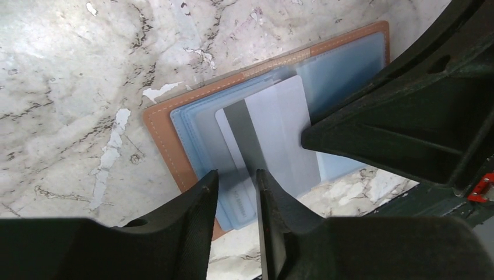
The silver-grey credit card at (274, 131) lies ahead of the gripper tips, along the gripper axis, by 26 mm.
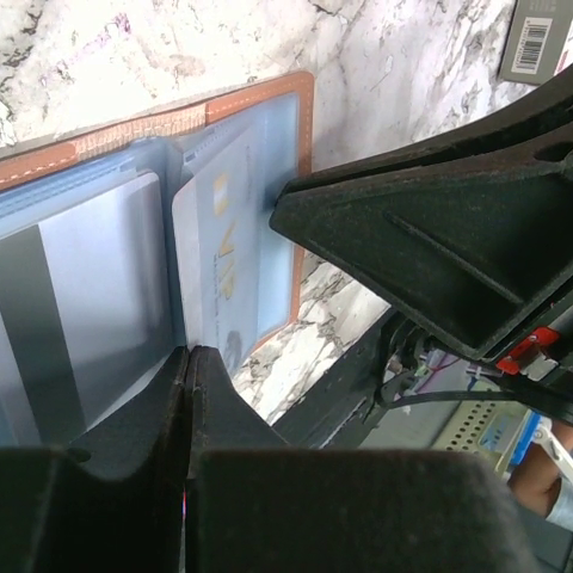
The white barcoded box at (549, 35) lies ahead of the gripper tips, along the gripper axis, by 245 mm.
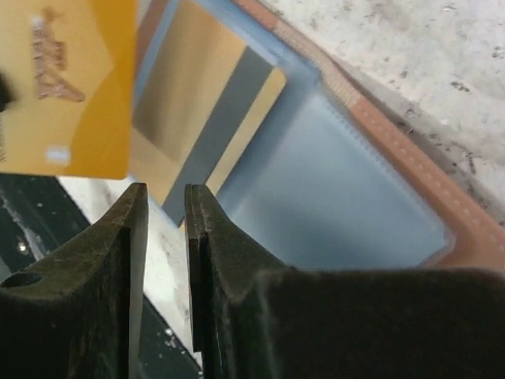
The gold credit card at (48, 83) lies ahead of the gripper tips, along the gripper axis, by 28 mm.
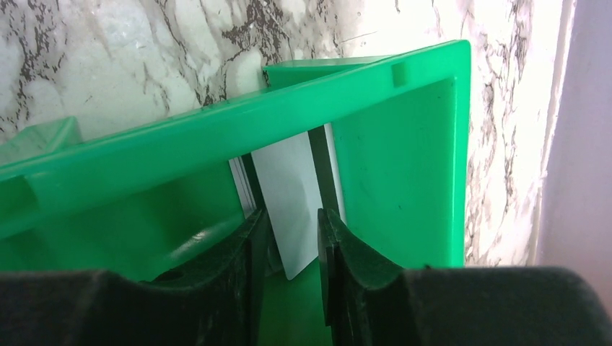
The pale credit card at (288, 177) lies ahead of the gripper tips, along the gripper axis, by 21 mm.
